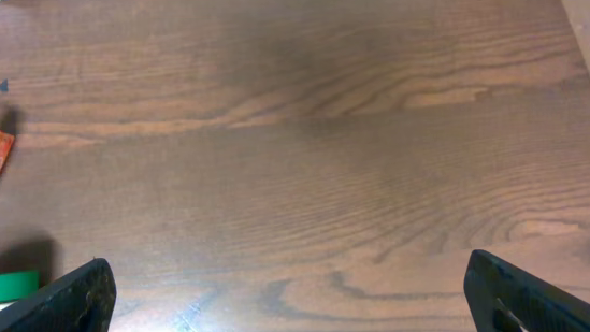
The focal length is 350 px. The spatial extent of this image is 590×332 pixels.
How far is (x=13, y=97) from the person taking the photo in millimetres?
391

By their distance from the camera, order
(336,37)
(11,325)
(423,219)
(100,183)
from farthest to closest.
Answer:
(336,37) → (423,219) → (100,183) → (11,325)

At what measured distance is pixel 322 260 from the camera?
1.296 feet

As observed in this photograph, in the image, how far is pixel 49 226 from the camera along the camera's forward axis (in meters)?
0.37

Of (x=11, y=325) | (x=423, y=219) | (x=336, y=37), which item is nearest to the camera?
(x=11, y=325)

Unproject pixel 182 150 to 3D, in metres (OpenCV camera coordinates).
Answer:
(-0.132, -0.018, 0.402)

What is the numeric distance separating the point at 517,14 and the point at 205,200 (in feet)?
1.64

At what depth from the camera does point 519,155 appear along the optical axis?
0.45m

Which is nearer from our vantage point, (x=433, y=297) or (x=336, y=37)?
(x=433, y=297)

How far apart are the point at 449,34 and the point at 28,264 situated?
1.904 ft

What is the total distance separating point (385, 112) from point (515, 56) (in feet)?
0.69

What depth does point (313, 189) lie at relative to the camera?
0.41 metres

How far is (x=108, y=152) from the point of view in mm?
391

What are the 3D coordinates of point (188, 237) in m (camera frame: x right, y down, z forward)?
(-0.118, 0.080, 0.383)

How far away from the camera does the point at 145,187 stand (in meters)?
0.39

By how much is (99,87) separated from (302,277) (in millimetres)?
326

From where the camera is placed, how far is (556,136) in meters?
0.46

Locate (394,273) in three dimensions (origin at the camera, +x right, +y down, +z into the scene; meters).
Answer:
(0.113, 0.122, 0.401)

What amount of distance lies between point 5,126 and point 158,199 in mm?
196

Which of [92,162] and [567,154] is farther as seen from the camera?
[567,154]

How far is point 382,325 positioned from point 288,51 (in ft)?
1.12

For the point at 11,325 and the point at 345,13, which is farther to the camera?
the point at 345,13

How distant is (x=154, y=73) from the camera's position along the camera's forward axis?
1.369 ft
